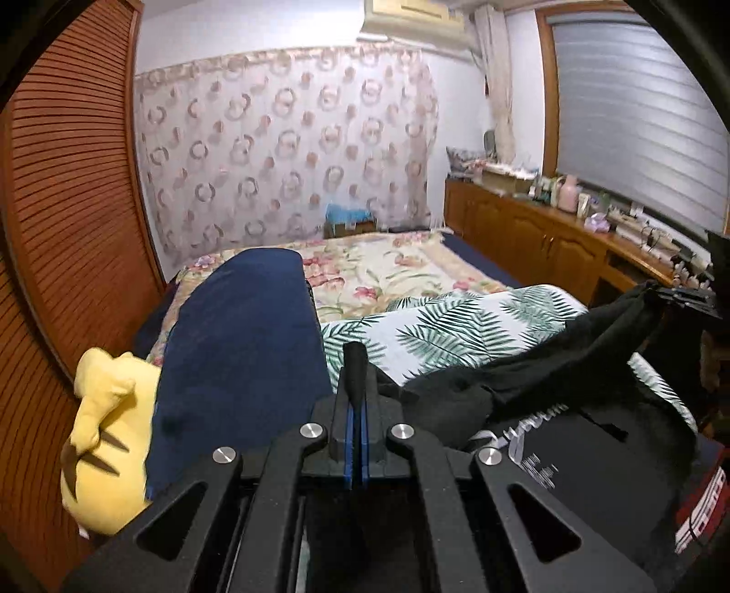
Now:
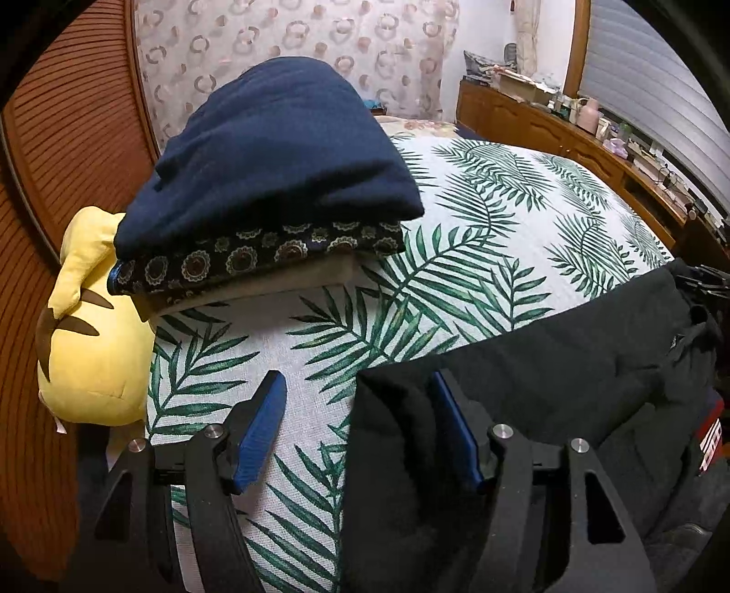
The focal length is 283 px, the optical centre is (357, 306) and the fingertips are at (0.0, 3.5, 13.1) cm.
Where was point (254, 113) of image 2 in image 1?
[228, 373]
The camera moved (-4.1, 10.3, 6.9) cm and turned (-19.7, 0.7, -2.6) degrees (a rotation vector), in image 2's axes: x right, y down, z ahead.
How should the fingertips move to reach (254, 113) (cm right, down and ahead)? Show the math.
Match in image 1: (228, 373)
Lens distortion: too large to triangulate
Depth: about 14.2 cm
Right of the camera: about -6.7 cm
Down from the camera: about -12.5 cm
Offset = (right, down, depth) - fingertips = (-6.7, -12.5, 14.2) - (0.0, 3.5, 13.1) = (-6.7, -16.0, 1.1) cm
Between the fingers? no
